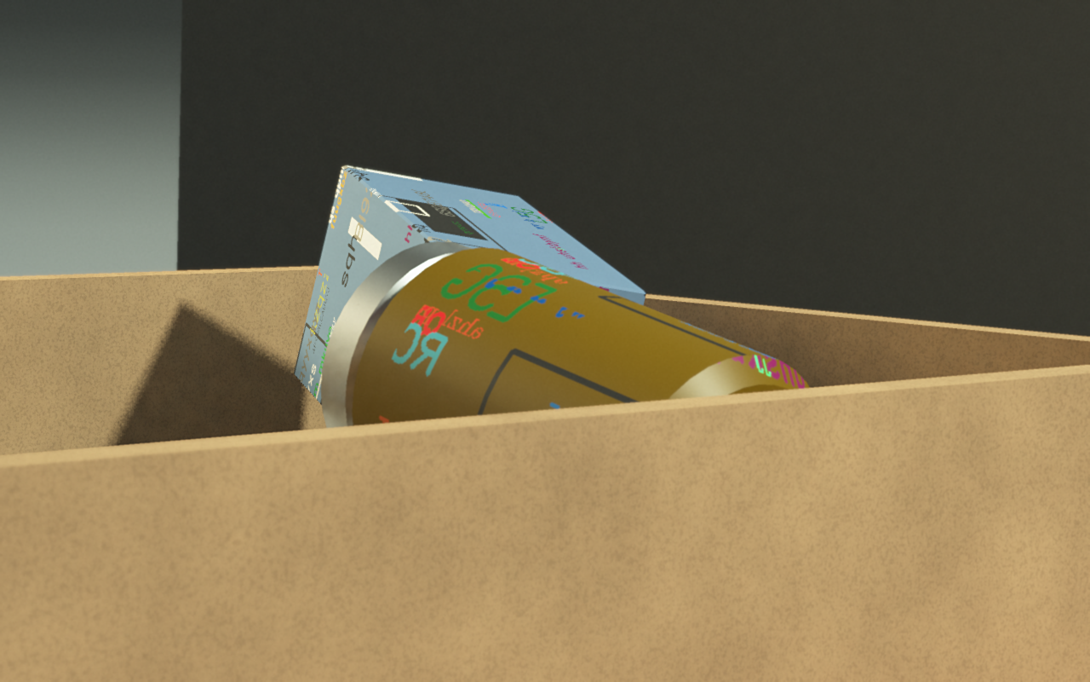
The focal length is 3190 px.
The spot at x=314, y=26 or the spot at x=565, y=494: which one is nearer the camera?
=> the spot at x=565, y=494
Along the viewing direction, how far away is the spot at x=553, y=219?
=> around 221 inches
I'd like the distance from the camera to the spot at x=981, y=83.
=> around 194 inches
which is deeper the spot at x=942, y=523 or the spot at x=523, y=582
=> the spot at x=942, y=523
